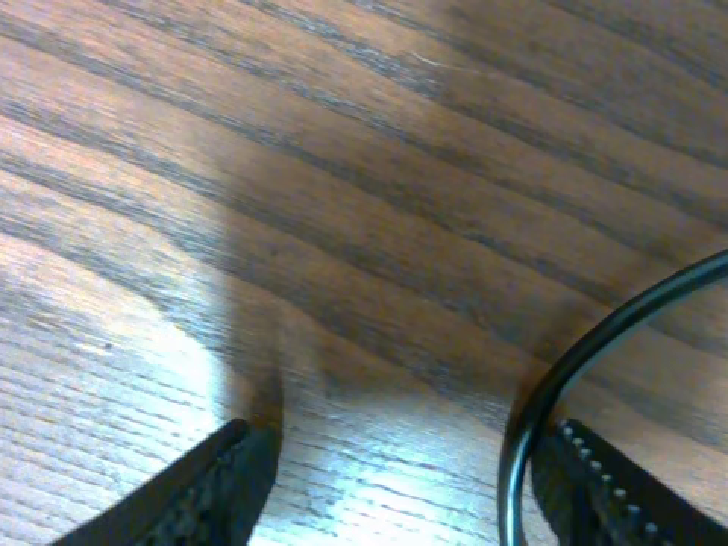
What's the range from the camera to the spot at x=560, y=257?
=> It's roughly 8.7 centimetres from the lens.
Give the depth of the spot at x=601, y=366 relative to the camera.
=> Depth: 9.0 centimetres.
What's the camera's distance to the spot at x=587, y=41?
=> Approximately 7.9 centimetres.
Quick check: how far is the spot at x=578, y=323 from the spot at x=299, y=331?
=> approx 5.2 centimetres
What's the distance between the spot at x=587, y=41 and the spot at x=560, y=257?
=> I get 3.7 centimetres.
